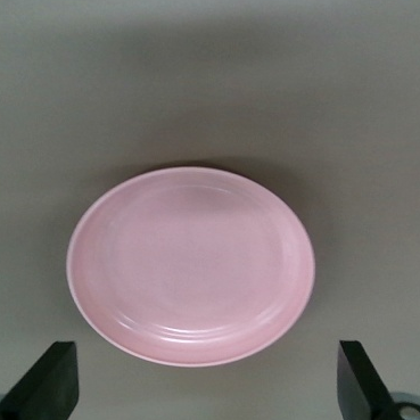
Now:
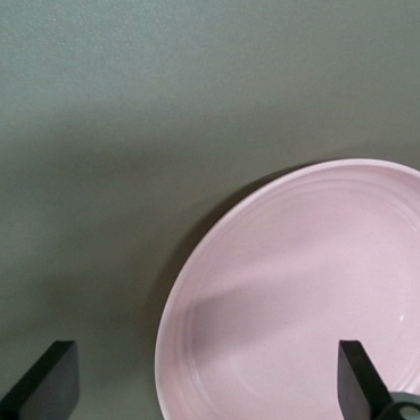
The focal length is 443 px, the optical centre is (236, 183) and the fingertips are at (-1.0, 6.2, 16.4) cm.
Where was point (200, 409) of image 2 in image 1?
[101, 286]
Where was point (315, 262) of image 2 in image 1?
[198, 226]
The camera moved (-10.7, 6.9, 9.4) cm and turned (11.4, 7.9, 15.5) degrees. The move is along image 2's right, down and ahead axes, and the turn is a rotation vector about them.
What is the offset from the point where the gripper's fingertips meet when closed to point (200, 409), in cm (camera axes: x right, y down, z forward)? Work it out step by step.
Same point in image 1: (101, 286)
Lens distortion: small
Corrected for the turn = (101, 286) rotated by (-11.4, -7.9, -15.5) degrees = (68, 439)
Parallax in x = 68 − 200 = -132 px
Pixels from centre = 68 − 236 = -168 px
Depth = (focal length × move right − pixels from centre × move ahead) / parallax = (443 × (-10.7) − (-168) × 9.4) / (-132) = (-4740.1 − (-1579.2)) / (-132) = -3160.9 / (-132) = 23.9 cm
Right of the camera = (x − centre x) × depth / focal length = (200 − 236) × 23.9 / 443 = -1.9 cm
Down from the camera = (y − centre y) × depth / focal length = (409 − 183) × 23.9 / 443 = 12.2 cm
Offset = (right, down, depth) − fingertips = (-1.9, 12.2, 23.9) − (-1.0, 6.2, 16.4) = (-0.9, 6.0, 7.5) cm
Between the fingers? no
